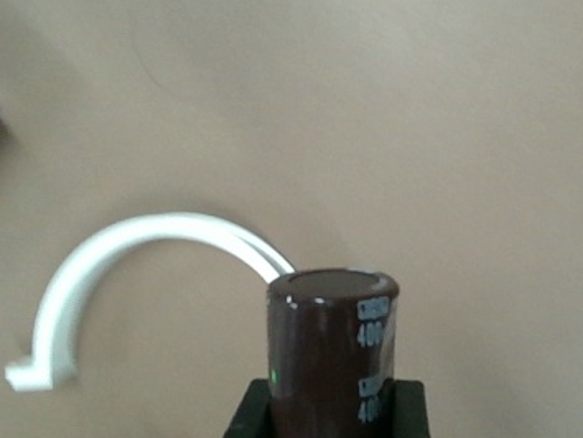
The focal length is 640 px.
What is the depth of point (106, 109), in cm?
36.3
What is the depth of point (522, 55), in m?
0.33
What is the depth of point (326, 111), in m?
0.34
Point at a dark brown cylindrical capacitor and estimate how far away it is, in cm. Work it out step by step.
Location: (330, 318)
Opposite edges: (272, 420), (391, 420)
Apparent span = 391 − 272 = 119 px
Physical span ≈ 2.7 cm
Depth = focal length × physical span / apparent span = 640 × 2.7 / 119 = 14.5 cm
